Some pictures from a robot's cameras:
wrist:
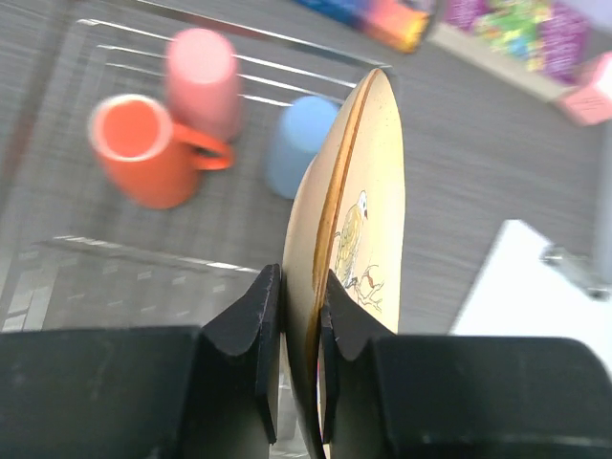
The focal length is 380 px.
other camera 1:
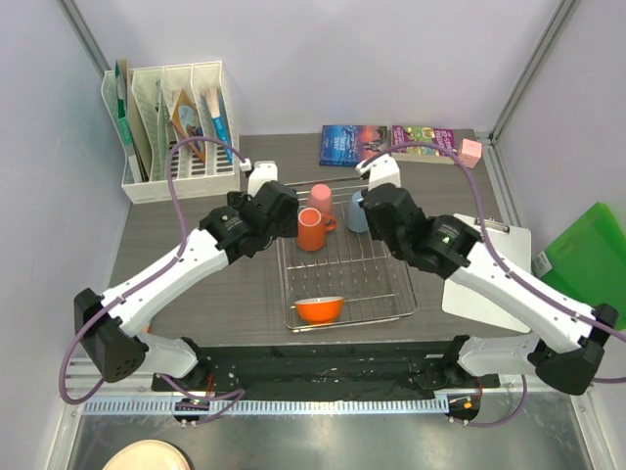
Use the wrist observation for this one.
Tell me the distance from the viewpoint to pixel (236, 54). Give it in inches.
Approx. 17.8 inches.
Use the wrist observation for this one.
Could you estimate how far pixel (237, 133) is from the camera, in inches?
Approx. 16.5 inches.
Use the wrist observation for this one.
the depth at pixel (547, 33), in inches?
Approx. 19.9 inches.
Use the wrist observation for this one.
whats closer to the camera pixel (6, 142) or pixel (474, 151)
Pixel (6, 142).
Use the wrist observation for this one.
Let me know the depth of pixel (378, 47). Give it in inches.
Approx. 19.2 inches.
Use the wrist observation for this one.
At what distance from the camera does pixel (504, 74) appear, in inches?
Approx. 20.0 inches.
